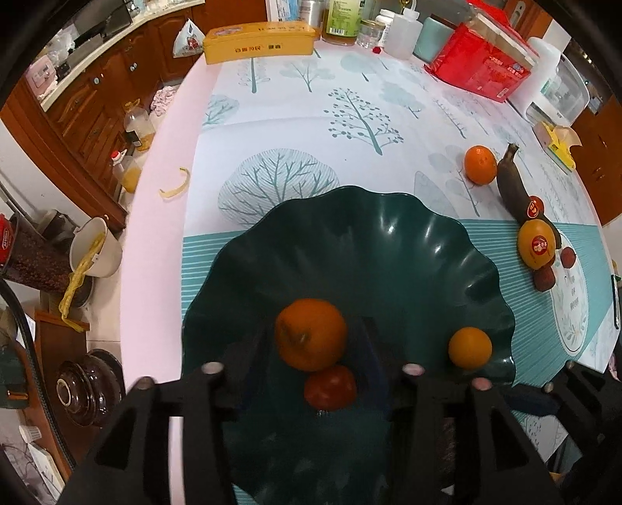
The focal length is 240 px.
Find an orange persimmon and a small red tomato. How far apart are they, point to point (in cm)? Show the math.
Orange persimmon: at (311, 333), depth ≈ 11.4 cm
Small red tomato: at (331, 386), depth ≈ 11.3 cm
Difference across the image ≈ 3.2 cm
Depth difference = 11.4 − 11.3 = 0.1 cm
Straight-line distance = √(difference across the image² + depth difference²) = √(3.2² + 0.1²) = 3.2 cm
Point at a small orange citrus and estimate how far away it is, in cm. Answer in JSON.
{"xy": [469, 346], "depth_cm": 12.7}
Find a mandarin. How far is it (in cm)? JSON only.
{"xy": [481, 164], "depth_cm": 18.9}
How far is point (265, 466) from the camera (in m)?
0.10
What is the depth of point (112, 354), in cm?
73.0
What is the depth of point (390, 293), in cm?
15.7
